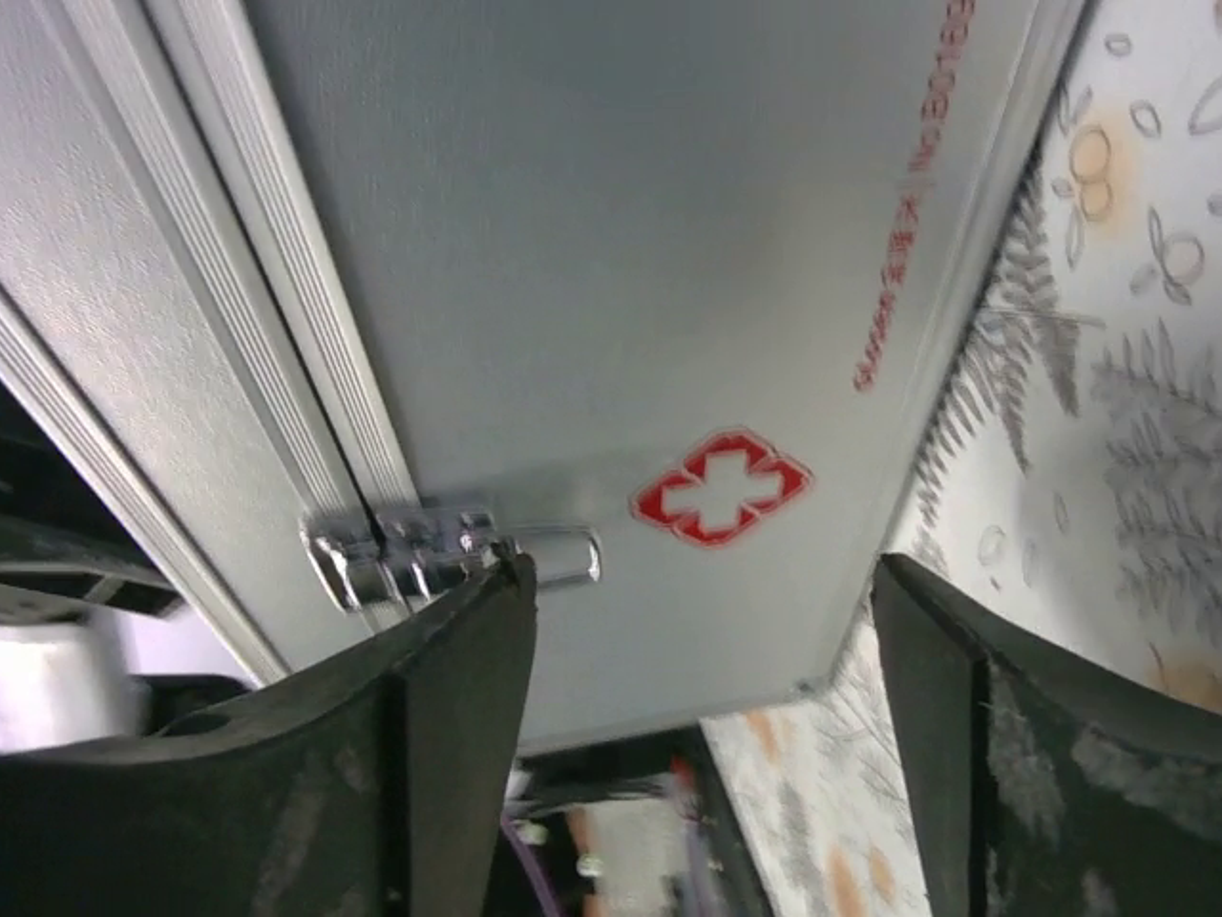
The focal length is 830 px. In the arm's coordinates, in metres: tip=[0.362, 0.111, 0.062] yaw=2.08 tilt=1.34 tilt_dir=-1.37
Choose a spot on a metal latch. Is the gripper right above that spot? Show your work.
Metal latch: pixel (394, 558)
Where the gripper would land: (1006, 519)
Gap right in the picture ≈ -0.021 m
Gap up in the picture ≈ -0.003 m
Picture right, in the arm's axes = (cos(yaw), sin(yaw)) = (cos(2.08), sin(2.08)) = (-0.487, 0.873)
Picture up, in the arm's axes = (-sin(yaw), cos(yaw)) = (-0.873, -0.487)
Move = gap right × picture right + gap up × picture up = -0.021 × (-0.487, 0.873) + (-0.003) × (-0.873, -0.487) = (0.013, -0.017) m
Goal = tip + move = (0.362, 0.111) + (0.013, -0.017) = (0.375, 0.094) m
Distance to move = √(0.013² + (-0.017)²) = 0.021 m
Lined up (within 0.02 m)? 0.021 ≥ 0.02, so no
